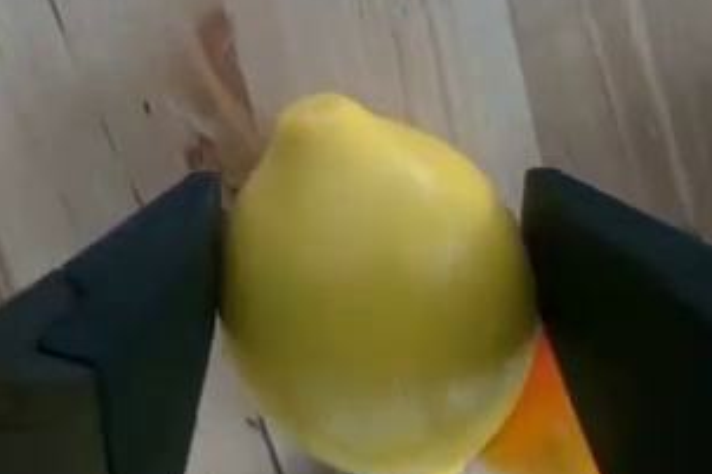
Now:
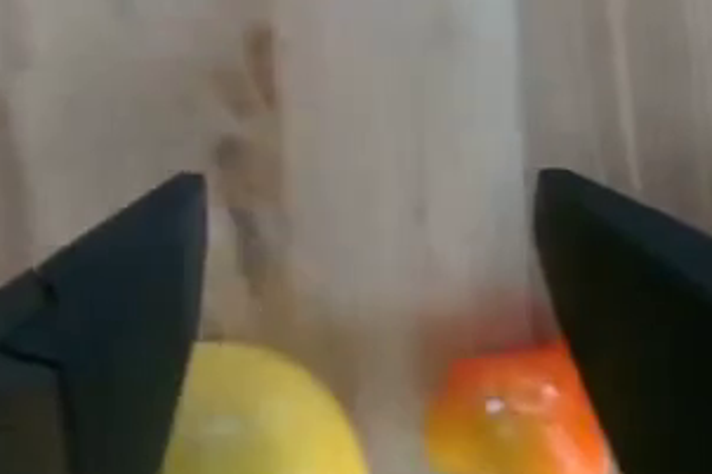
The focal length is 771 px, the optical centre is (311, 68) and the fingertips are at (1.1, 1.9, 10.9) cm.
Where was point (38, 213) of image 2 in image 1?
[10, 254]
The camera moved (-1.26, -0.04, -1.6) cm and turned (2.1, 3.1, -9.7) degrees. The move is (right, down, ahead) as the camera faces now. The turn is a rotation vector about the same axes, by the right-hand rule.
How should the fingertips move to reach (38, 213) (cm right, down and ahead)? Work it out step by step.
In image 1: (10, 254)
Lens distortion: small
Without the rotation = (10, 254) rotated by (-2.1, -3.1, 9.7) degrees = (-72, 230)
Parallax in x = -72 − 38 = -110 px
Pixels from centre = -72 − 311 = -383 px
Depth = (focal length × move right − pixels from centre × move ahead) / parallax = (771 × (-1.26) − (-383) × (-1.6)) / (-110) = (-971.46 − 612.8) / (-110) = -1584.26 / (-110) = 14.4 cm
Right of the camera = (x − centre x) × depth / focal length = (38 − 311) × 14.4 / 771 = -5.1 cm
Down from the camera = (y − centre y) × depth / focal length = (213 − 68) × 14.4 / 771 = 2.7 cm
From the fingertips = (right, down, depth) − fingertips = (-5.1, 2.7, 14.4) − (1.1, 1.9, 10.9) = (-6.2, 0.8, 3.5) cm
Is that point where the fingertips would close? no
